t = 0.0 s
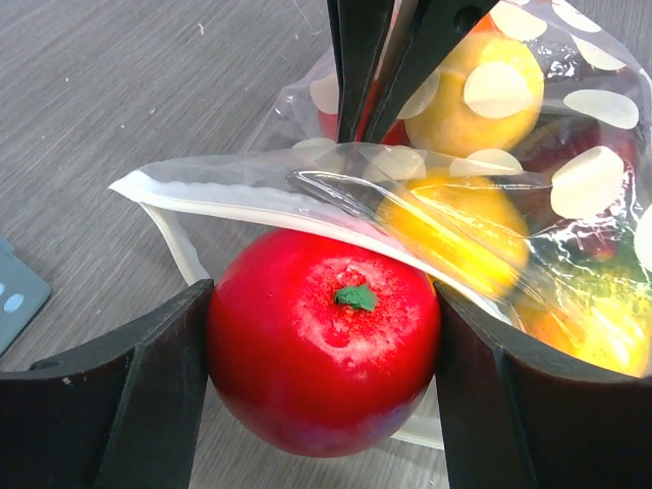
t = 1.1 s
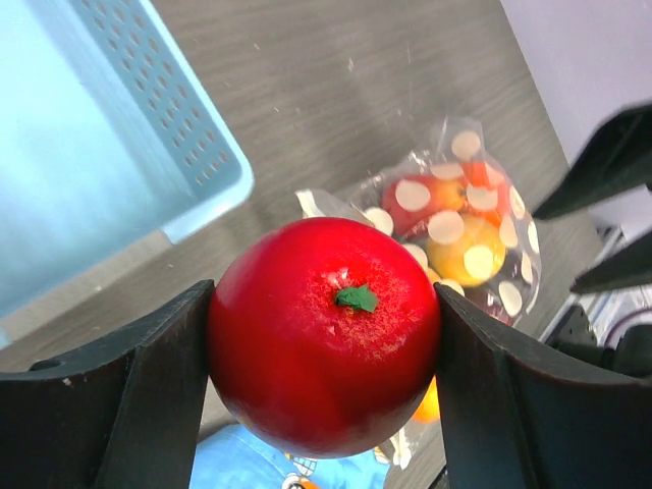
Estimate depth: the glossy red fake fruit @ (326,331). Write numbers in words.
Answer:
ten centimetres
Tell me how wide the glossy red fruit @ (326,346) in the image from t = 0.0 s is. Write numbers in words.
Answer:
seven centimetres
